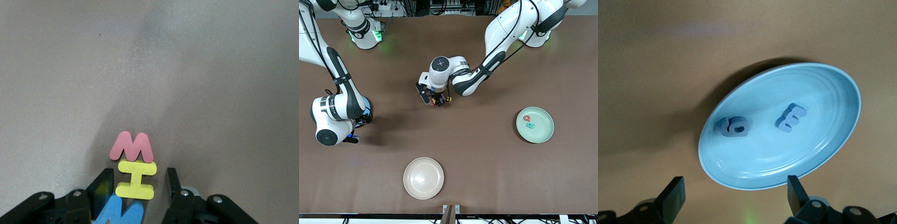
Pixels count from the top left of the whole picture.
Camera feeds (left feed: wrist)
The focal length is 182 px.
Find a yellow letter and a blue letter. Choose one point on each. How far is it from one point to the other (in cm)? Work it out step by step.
Yellow letter: at (136, 179), depth ≈ 14.7 cm
Blue letter: at (118, 212), depth ≈ 14.6 cm
Gap across the image ≈ 3.0 cm
Depth gap = 14.7 - 14.6 = 0.1 cm
Straight-line distance = √(gap across the image² + depth gap²) = √(3.0² + 0.1²) = 3.0 cm
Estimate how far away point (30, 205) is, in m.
0.100
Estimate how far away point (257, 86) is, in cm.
15.8
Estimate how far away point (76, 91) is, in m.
0.152
